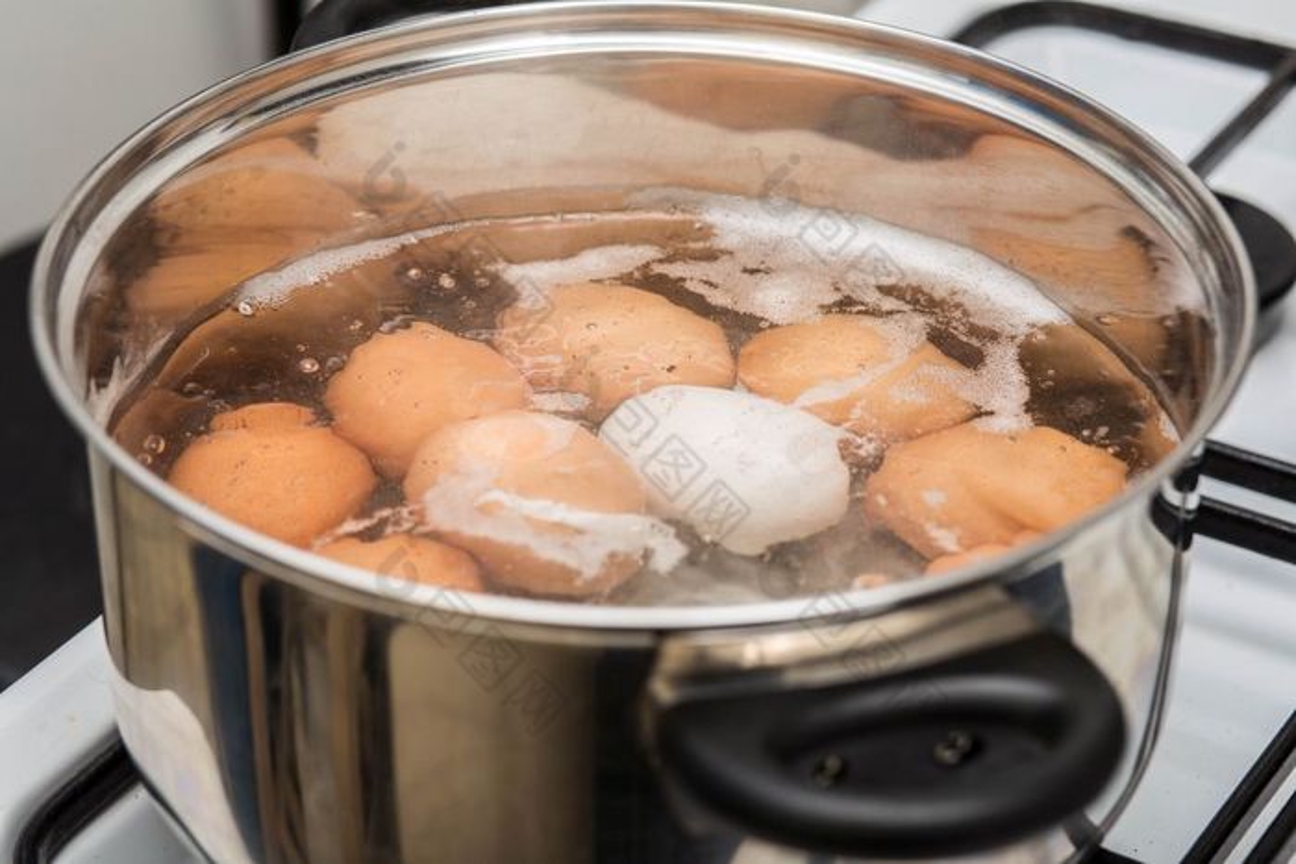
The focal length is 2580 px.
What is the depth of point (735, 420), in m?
0.533
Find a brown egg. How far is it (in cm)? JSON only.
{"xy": [987, 487], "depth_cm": 52.2}
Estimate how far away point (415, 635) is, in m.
0.427
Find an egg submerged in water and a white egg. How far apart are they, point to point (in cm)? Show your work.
Egg submerged in water: pixel (537, 504), depth ≈ 51.3 cm
White egg: pixel (734, 463), depth ≈ 52.2 cm
Difference across the image ≈ 4.0 cm
Depth difference = 52.2 - 51.3 = 0.9 cm
Distance = √(difference across the image² + depth difference²) = √(4.0² + 0.9²) = 4.1 cm
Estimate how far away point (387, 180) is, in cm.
59.6
